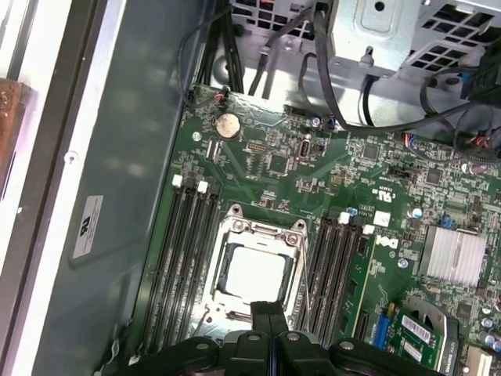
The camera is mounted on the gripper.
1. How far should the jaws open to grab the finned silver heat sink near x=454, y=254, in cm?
4.7 centimetres
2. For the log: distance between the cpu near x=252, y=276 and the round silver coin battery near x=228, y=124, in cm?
12.6 centimetres
